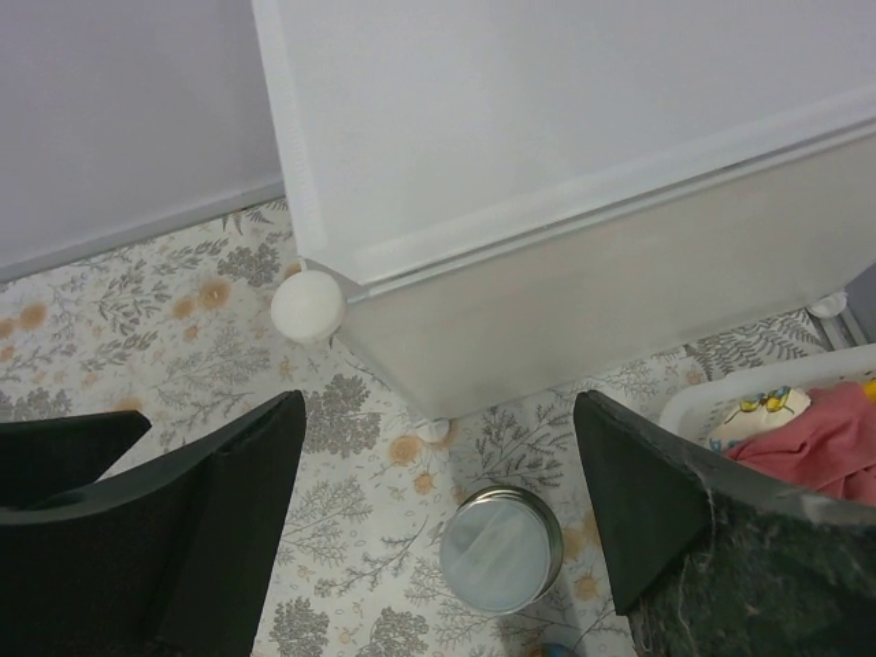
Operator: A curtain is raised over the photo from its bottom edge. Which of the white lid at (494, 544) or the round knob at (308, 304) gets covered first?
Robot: The white lid
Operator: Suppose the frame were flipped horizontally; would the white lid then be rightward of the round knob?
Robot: No
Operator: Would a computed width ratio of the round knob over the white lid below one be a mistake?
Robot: No
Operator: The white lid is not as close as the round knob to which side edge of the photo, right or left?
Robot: Left
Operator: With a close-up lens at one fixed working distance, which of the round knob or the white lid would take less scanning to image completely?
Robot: The round knob
